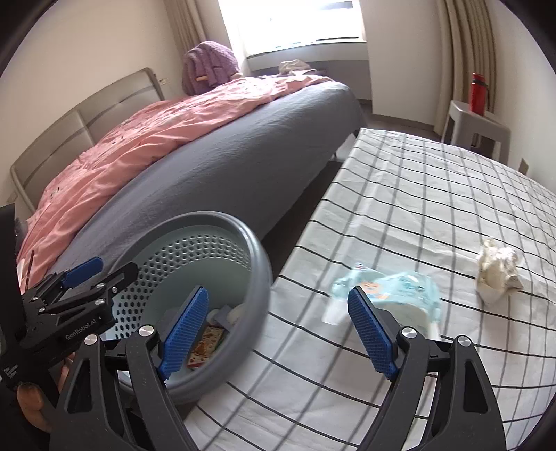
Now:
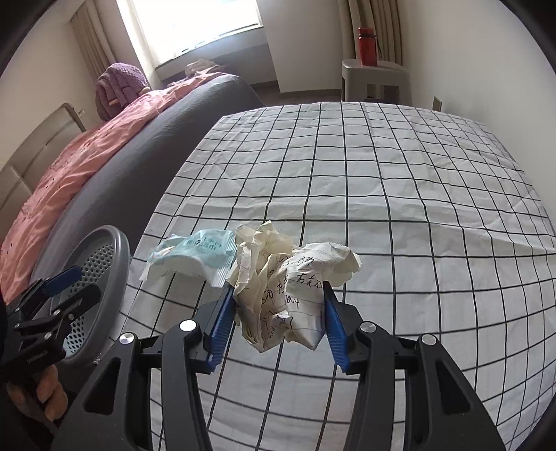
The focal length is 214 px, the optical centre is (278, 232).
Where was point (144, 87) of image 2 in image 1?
[237, 72]
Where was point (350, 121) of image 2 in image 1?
[490, 180]
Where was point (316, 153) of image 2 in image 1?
[476, 208]
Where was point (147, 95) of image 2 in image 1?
[244, 80]
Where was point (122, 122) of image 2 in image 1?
[224, 98]
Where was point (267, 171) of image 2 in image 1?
[441, 214]
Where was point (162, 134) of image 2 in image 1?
[279, 124]
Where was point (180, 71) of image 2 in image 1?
[273, 67]
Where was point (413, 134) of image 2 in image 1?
[533, 208]
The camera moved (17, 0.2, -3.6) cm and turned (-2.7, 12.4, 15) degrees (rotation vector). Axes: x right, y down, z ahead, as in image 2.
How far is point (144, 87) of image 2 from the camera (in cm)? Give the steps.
In image 1: (237, 72)
Lens distortion: too large to triangulate
Estimated depth ≈ 124.3 cm
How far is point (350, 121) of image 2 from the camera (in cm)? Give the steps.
In image 1: (490, 180)
Lens distortion: too large to triangulate
Estimated depth ≈ 35.1 cm
